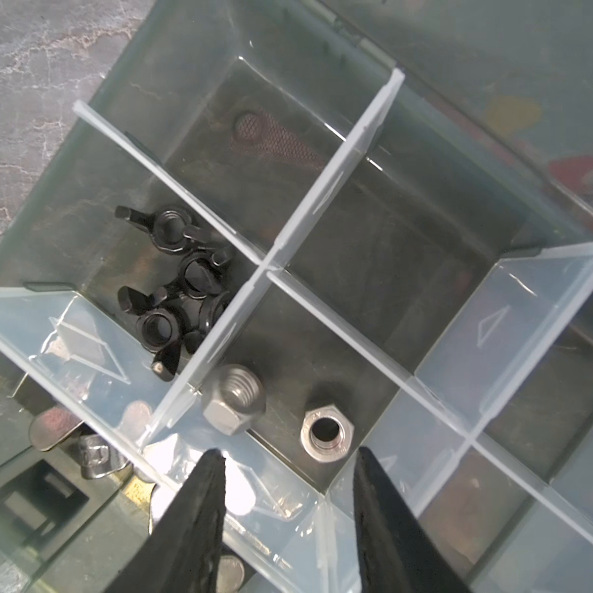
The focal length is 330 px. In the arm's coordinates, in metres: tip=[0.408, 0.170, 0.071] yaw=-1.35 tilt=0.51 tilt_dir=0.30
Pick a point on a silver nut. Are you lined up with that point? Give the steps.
Silver nut: at (325, 429)
Spot straight below the gripper: (297, 413)
Error right in the picture ≈ 0.012 m
Error up in the picture ≈ -0.006 m
Picture right, in the arm's axes = (cos(yaw), sin(yaw)) = (cos(-1.35), sin(-1.35)) = (0.219, -0.976)
Picture up, in the arm's axes = (-sin(yaw), cos(yaw)) = (0.976, 0.219)
Move = error right × picture right + error up × picture up = 0.012 × (0.219, -0.976) + (-0.006) × (0.976, 0.219) = (-0.003, -0.013) m
Goal = tip + move = (0.408, 0.170) + (-0.003, -0.013) = (0.405, 0.157) m
Length of the move = √((-0.003)² + (-0.013)²) = 0.013 m
Lined up (within 0.02 m)? 0.013 < 0.02, so yes
